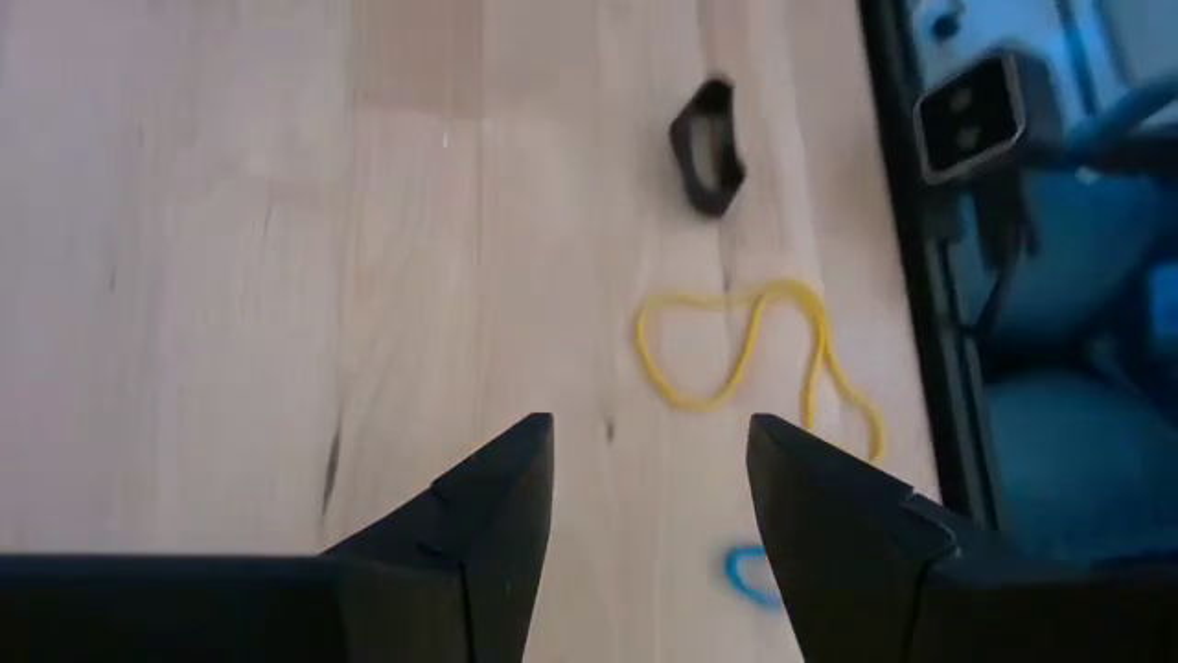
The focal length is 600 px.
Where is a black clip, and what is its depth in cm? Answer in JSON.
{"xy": [709, 107], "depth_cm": 23.6}
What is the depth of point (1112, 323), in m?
0.556
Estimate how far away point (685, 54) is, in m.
0.256
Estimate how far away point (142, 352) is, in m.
0.168
